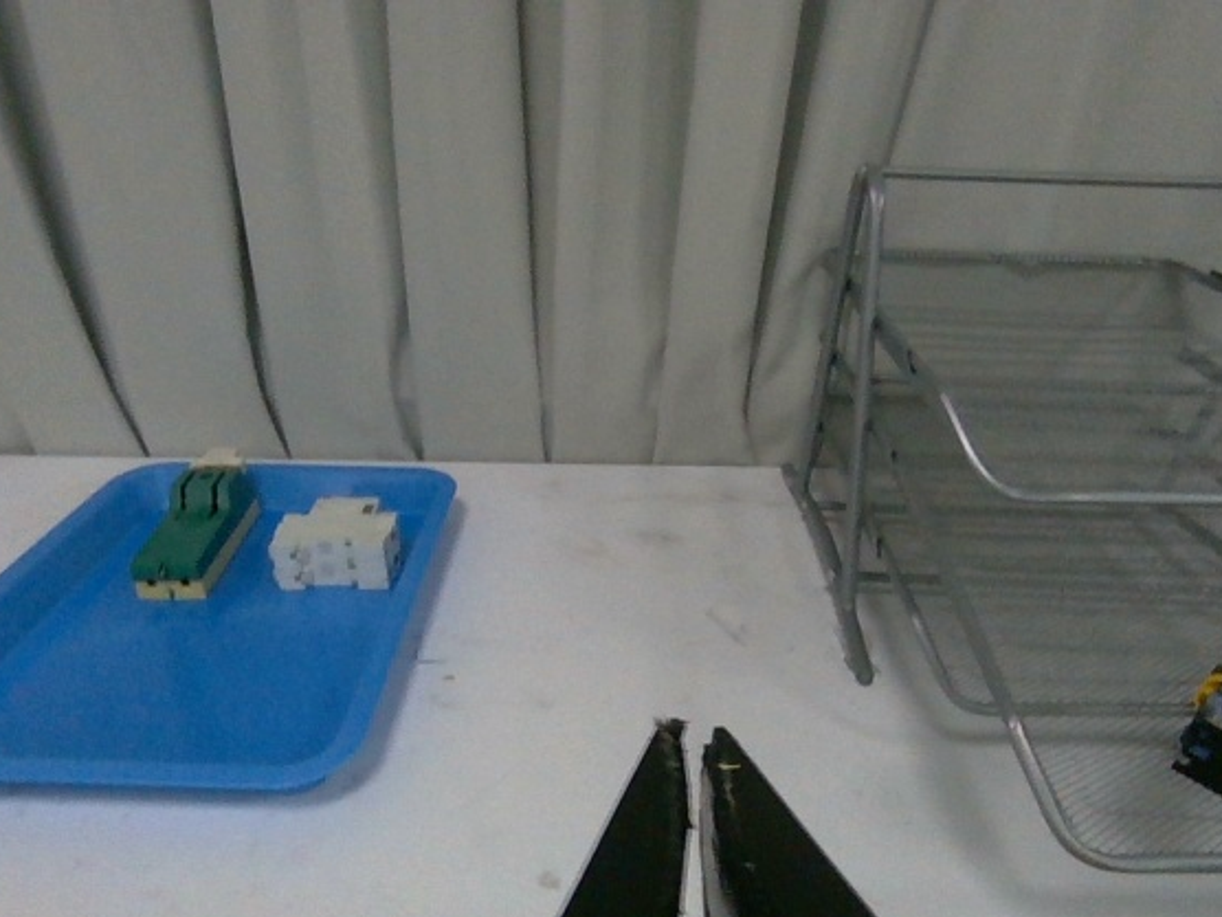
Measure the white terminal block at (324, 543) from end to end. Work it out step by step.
True span: about 8.3 cm
Edge pixels: (271, 543), (398, 543)
Apparent span = 398 - 271 = 127 px
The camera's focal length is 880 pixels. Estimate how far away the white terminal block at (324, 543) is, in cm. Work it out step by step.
Distance = focal length * true span / apparent span = 880 * 8.3 / 127 = 57.5 cm
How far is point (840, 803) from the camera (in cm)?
44.1
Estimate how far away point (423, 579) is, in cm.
56.4
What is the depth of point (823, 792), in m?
0.447
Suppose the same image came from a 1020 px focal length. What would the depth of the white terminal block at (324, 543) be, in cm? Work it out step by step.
Distance = focal length * true span / apparent span = 1020 * 8.3 / 127 = 66.7 cm
